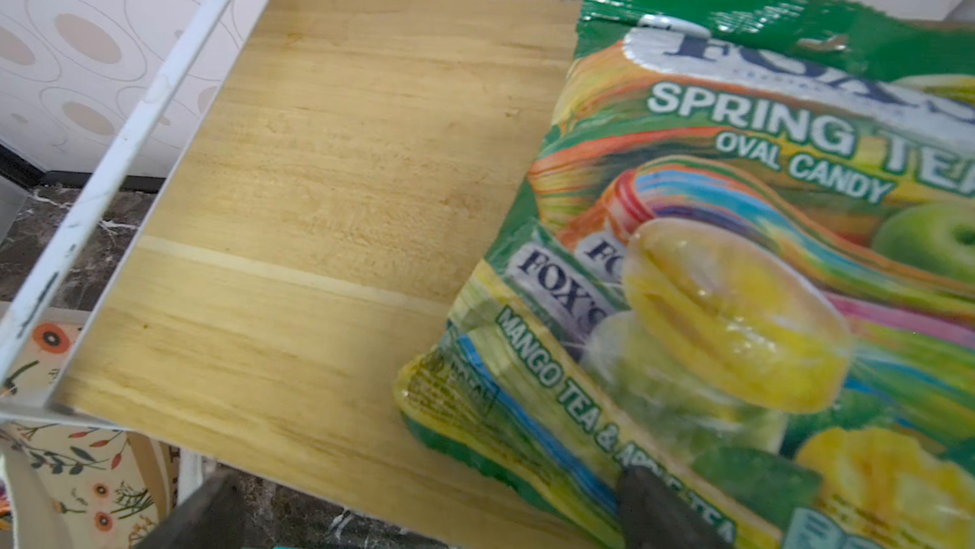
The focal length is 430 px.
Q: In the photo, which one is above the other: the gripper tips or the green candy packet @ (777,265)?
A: the green candy packet @ (777,265)
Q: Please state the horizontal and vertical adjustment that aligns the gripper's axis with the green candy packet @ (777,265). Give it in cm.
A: right: 7.7, up: 4.3
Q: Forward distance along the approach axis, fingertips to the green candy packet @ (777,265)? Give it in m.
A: 0.019
